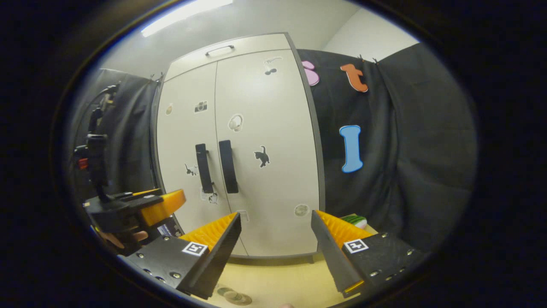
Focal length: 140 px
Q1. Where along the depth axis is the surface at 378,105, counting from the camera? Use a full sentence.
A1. The estimated depth of the surface at 378,105 from the camera is 0.655 m.

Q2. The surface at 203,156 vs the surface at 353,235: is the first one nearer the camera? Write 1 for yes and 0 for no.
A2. 0

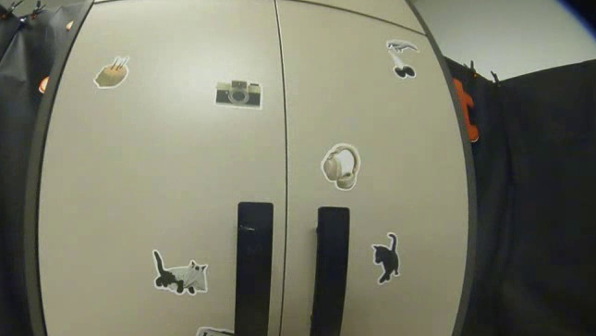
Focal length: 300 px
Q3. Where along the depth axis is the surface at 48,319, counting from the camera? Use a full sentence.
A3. The estimated depth of the surface at 48,319 from the camera is 0.153 m.

